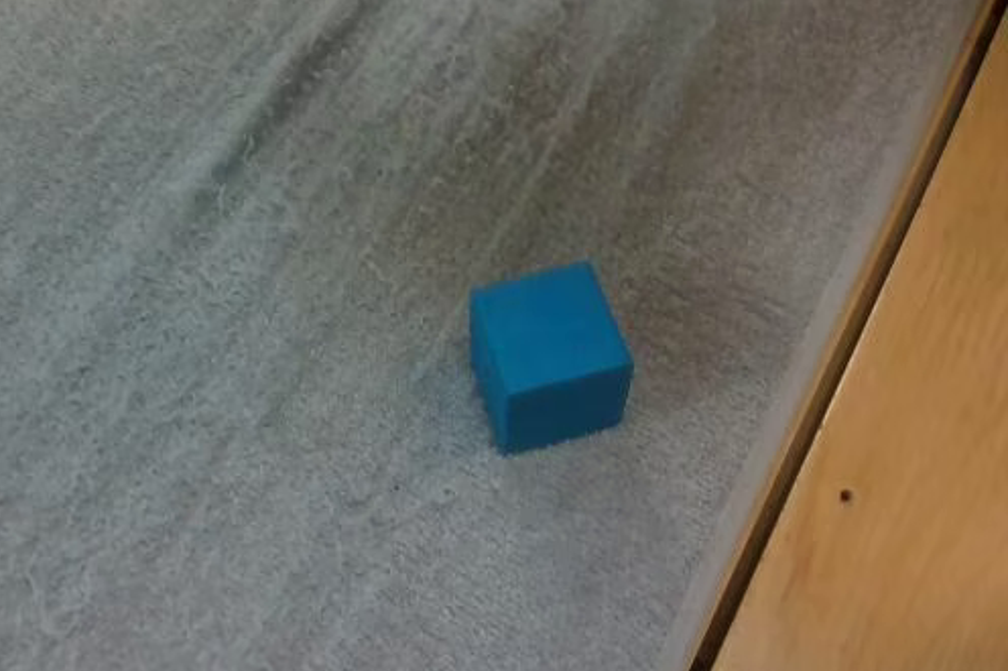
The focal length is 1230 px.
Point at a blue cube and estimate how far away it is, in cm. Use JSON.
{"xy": [549, 354], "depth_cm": 37.3}
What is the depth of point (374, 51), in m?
0.48
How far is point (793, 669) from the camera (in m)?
0.35
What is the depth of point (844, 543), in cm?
37.1
